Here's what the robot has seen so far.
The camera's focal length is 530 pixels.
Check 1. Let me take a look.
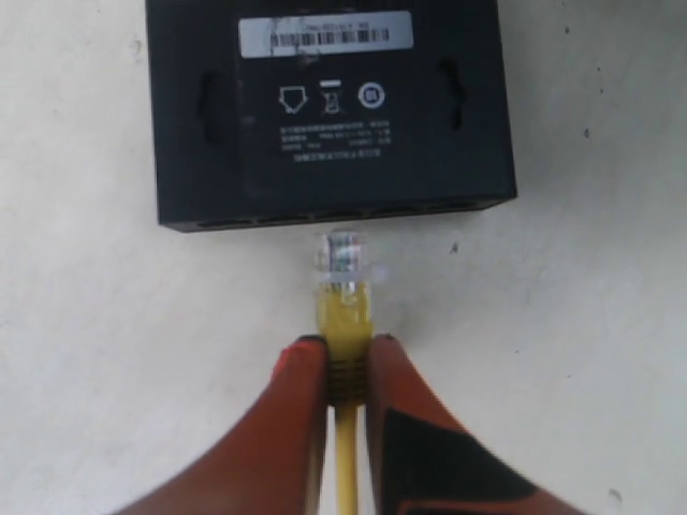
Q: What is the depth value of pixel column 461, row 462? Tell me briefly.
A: Roughly 71 millimeters.
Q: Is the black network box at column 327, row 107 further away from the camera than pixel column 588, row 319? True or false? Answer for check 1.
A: False
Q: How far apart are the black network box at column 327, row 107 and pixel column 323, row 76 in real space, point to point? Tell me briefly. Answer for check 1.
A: My estimate is 7 millimeters.
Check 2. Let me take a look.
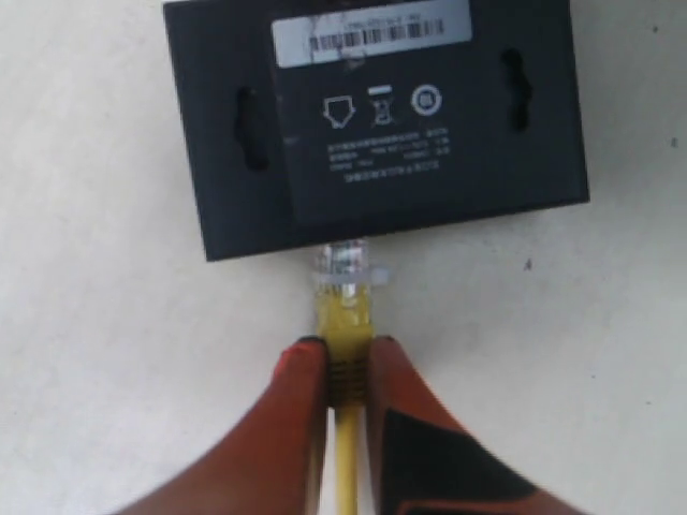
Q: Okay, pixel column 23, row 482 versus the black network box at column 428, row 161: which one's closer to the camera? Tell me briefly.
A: The closer one is the black network box at column 428, row 161.
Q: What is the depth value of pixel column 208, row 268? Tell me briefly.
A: It's 130 millimeters away.
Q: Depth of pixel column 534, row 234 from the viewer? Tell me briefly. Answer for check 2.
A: It's about 132 millimeters away.
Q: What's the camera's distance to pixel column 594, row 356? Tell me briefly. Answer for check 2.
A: That's 132 millimeters.
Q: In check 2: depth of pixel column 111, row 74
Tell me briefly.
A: Estimated at 132 millimeters.
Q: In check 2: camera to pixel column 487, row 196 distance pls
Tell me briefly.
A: It's 104 millimeters away.
